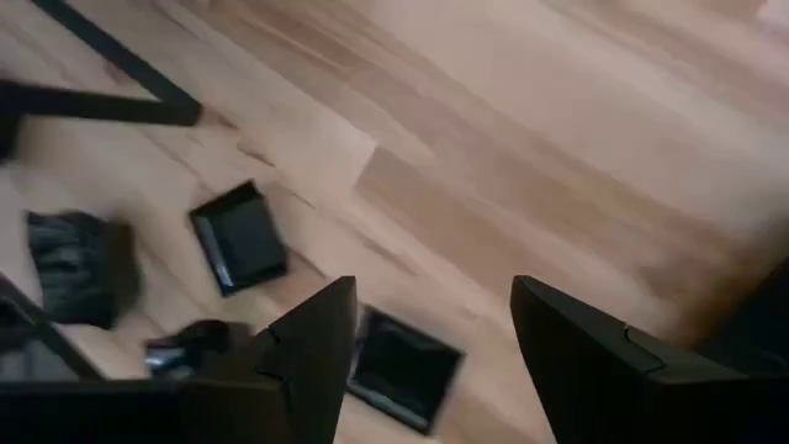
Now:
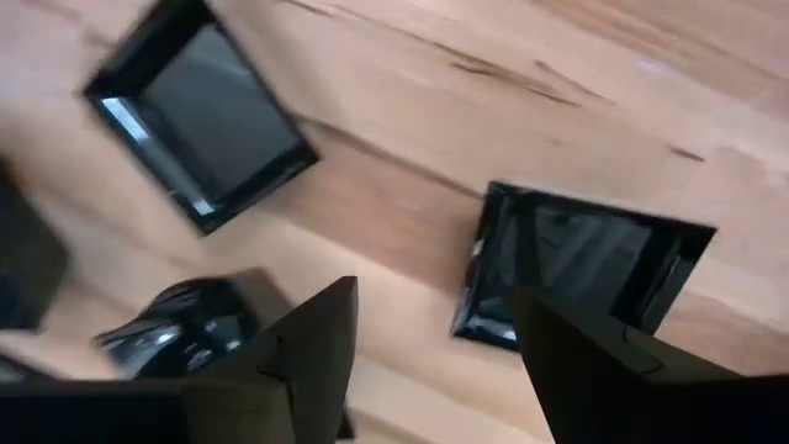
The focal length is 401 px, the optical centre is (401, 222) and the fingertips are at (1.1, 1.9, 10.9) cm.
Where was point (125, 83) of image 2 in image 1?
[210, 212]
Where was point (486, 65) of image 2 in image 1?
[378, 246]
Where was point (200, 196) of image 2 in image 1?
[227, 275]
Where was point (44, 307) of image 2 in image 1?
[117, 317]
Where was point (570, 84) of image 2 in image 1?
[416, 265]
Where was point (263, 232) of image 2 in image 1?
[254, 303]
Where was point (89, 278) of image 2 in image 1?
[146, 306]
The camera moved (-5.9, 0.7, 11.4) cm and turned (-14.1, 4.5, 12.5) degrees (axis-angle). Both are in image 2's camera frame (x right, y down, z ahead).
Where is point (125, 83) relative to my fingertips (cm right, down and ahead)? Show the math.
Same point in image 1: (210, 212)
Lens distortion: small
Corrected for the turn = (210, 212) rotated by (14.1, -4.5, -12.5) degrees = (156, 158)
Shift in y = 158 - 83 = 75 px
Pixels from centre = 158 - 222 = -64 px
Depth = (focal length * move down - pixels from centre * move ahead) / shift = (401 * 0.7 - (-64) * 11.4) / 75 = (280.7 - (-729.6)) / 75 = 1010.3 / 75 = 13.5 cm
Right of the camera ~ -9.4 cm
Down from the camera ~ -4.8 cm
From the fingertips = (right, down, depth) - fingertips = (-9.4, -4.8, 13.5) - (1.1, 1.9, 10.9) = (-10.5, -6.7, 2.6) cm
Would the fingertips close on that exact spot? no
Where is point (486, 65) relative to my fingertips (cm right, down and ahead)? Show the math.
Same point in image 1: (378, 246)
Lens distortion: small
Corrected for the turn = (378, 246) rotated by (14.1, -4.5, -12.5) degrees = (341, 155)
Shift in x = 341 - 486 = -145 px
Pixels from centre = 341 - 401 = -60 px
Depth = (focal length * move right - pixels from centre * move ahead) / shift = (401 * (-5.9) - (-60) * 11.4) / (-145) = (-2365.9 - (-684)) / (-145) = -1681.9 / (-145) = 11.6 cm
Right of the camera = (x - centre x) * depth / focal length = (486 - 401) * 11.6 / 401 = 2.5 cm
Down from the camera = (y - centre y) * depth / focal length = (65 - 222) * 11.6 / 401 = -4.5 cm
From the fingertips = (right, down, depth) - fingertips = (2.5, -4.5, 11.6) - (1.1, 1.9, 10.9) = (1.4, -6.4, 0.7) cm
Would the fingertips close on that exact spot? no
